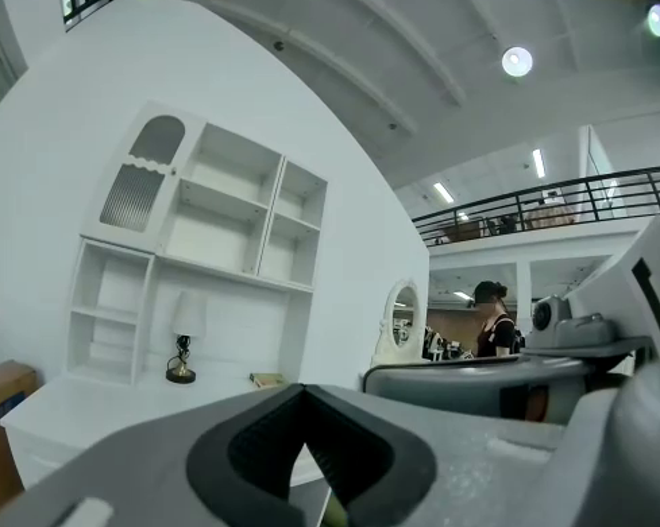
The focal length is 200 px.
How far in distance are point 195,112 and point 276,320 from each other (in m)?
1.29

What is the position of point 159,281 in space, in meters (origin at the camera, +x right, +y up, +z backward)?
(-0.760, -0.064, -0.728)

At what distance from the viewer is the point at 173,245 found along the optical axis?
0.78 meters

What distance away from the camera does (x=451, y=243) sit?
12.587 ft

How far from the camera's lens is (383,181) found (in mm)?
1904

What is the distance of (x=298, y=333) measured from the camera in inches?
37.15

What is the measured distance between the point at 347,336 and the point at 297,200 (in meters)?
0.96

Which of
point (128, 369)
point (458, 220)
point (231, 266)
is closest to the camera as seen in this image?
point (128, 369)

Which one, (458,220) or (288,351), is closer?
(288,351)

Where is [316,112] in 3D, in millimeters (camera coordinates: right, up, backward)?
(-76, 1230, -1477)

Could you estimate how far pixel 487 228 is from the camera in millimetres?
3640

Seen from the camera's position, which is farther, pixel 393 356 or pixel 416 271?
pixel 416 271

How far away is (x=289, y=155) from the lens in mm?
1244

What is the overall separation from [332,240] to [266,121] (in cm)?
90.6

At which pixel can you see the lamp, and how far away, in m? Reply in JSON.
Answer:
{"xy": [181, 365], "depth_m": 0.643}

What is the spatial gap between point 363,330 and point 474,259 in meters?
3.19

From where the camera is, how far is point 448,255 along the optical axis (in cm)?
390.3

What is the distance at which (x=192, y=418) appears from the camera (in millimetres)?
52
